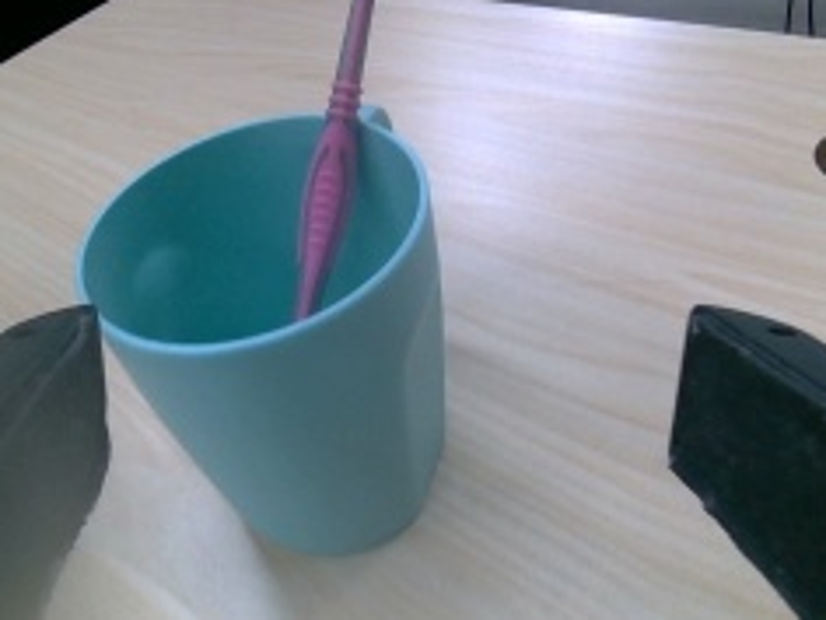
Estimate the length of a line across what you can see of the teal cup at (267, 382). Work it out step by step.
Physical span ≈ 12.1 cm
Opposite edges: (246, 123), (281, 546)
Span in pixels = √((281 - 246)² + (546 - 123)²) = 424 px
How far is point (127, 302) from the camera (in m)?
0.202
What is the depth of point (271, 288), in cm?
24.1
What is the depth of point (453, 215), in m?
0.326
